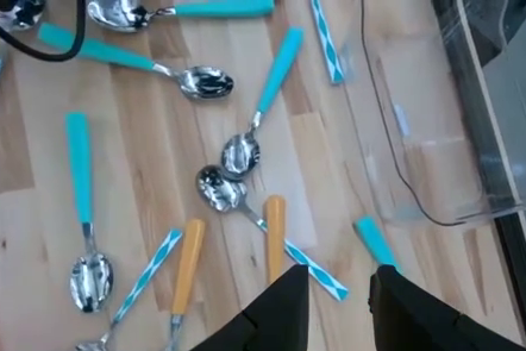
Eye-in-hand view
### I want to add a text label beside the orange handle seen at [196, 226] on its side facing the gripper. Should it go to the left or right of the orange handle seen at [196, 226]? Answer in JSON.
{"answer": "right"}

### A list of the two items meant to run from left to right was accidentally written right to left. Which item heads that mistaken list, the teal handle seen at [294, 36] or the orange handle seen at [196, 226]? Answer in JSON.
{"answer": "the teal handle"}

